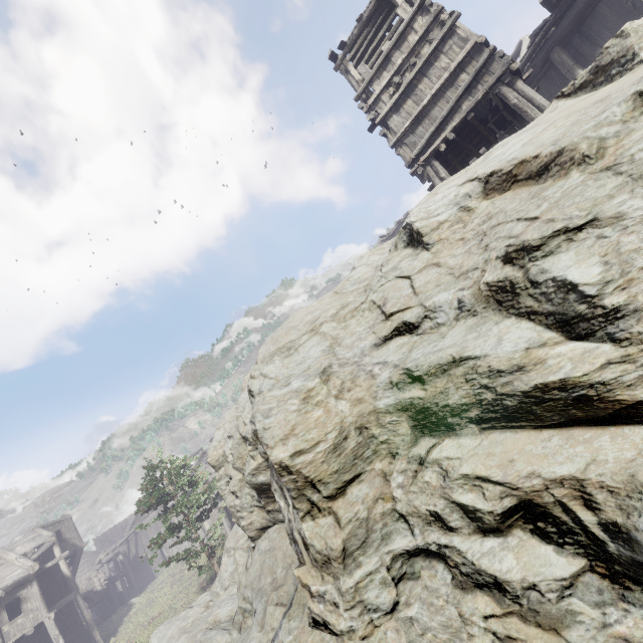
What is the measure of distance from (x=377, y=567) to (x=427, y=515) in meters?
0.67

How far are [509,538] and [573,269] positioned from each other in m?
2.19

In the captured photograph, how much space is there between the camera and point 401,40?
35.5 ft

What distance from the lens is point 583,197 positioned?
2.62m

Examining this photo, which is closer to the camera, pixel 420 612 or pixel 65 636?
pixel 420 612

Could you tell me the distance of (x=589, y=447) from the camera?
2.35 meters

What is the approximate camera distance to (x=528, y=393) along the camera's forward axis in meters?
2.50

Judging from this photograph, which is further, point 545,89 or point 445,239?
point 545,89

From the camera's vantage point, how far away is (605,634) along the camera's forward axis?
6.95 feet

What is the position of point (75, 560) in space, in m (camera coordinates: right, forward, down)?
(-20.09, 26.30, 19.52)

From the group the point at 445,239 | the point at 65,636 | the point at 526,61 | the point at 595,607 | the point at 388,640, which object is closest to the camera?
the point at 595,607

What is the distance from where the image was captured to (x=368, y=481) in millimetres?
3309

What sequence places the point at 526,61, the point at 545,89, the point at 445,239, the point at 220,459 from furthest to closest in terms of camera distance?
the point at 545,89, the point at 526,61, the point at 220,459, the point at 445,239

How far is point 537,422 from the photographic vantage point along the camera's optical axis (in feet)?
8.66

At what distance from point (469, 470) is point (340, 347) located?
2.01 meters

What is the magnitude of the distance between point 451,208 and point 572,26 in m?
14.7

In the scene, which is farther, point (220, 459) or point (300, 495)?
point (220, 459)

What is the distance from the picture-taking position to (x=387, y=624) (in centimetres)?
283

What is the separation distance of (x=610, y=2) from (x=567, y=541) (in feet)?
64.0

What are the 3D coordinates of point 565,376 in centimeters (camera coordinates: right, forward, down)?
(176, 232, 40)

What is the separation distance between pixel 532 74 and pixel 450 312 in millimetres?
16537

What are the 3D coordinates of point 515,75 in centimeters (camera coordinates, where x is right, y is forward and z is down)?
(558, 923, -705)

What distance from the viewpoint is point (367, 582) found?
2938 millimetres
